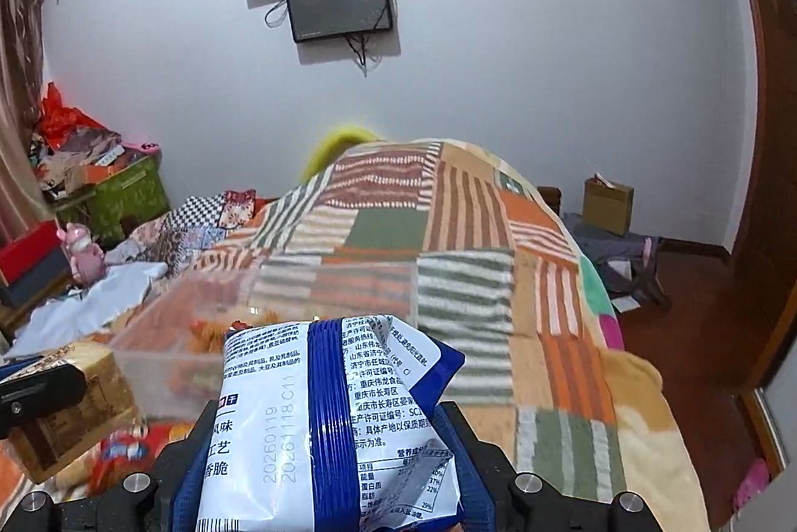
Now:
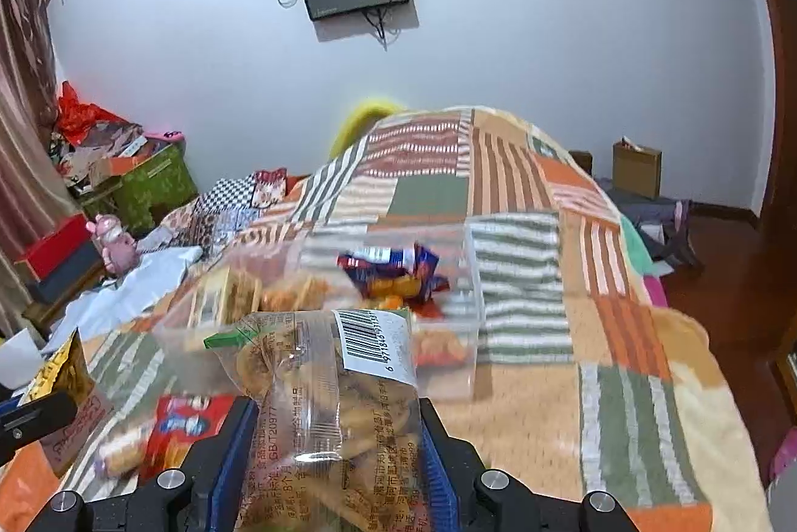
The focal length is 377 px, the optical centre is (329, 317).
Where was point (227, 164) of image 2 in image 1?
[200, 180]
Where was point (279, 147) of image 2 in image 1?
[253, 166]
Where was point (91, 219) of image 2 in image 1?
[62, 226]
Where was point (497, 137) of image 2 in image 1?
[463, 172]
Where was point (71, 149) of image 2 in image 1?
[50, 152]
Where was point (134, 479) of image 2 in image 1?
[80, 491]
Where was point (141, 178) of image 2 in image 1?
[115, 188]
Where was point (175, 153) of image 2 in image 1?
[151, 166]
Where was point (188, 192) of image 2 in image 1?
[160, 206]
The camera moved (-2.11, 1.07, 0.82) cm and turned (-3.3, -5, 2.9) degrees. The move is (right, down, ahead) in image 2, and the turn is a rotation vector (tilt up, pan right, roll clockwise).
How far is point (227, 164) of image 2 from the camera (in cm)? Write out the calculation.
Same point in image 1: (200, 180)
Lens distortion: too large to triangulate
Depth by eye ~ 176.0 cm
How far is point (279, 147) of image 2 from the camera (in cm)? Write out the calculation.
Same point in image 1: (253, 166)
Lens distortion: too large to triangulate
Depth by eye ~ 163.7 cm
